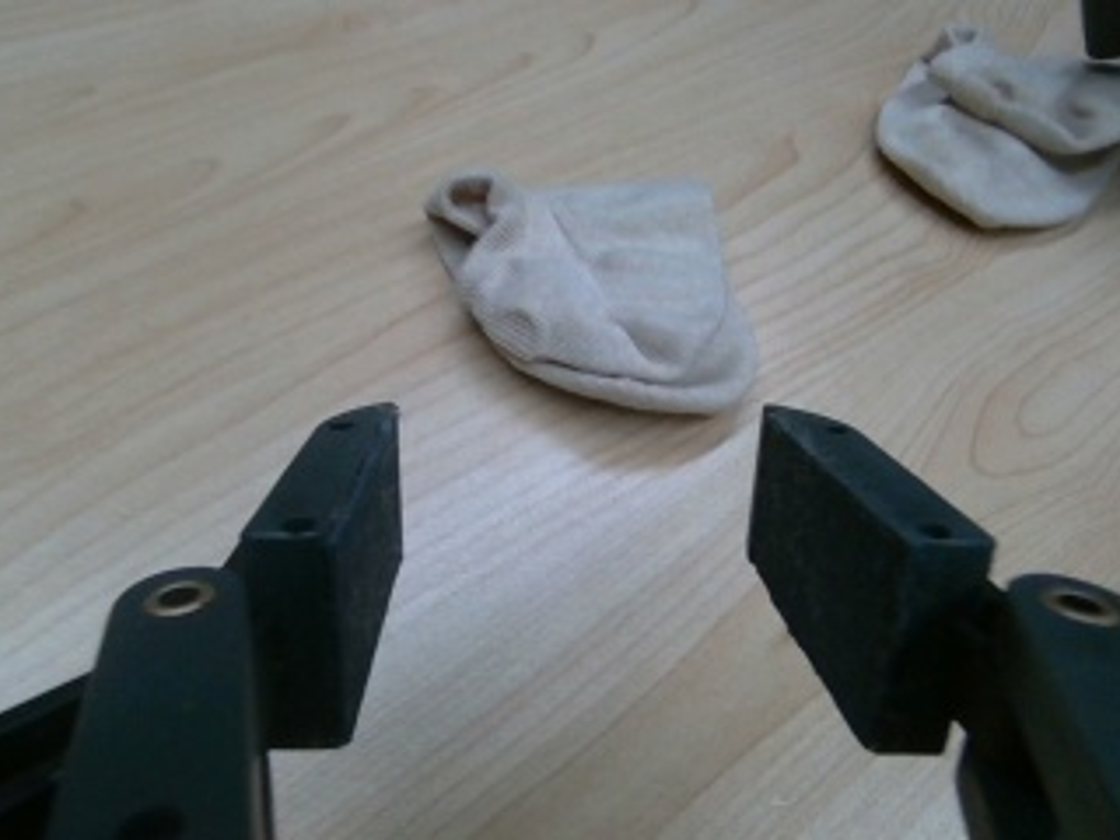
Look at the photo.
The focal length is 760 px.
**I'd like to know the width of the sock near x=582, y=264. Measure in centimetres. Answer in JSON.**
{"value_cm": 7.2}

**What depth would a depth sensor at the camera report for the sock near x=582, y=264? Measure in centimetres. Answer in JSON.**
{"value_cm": 20.9}

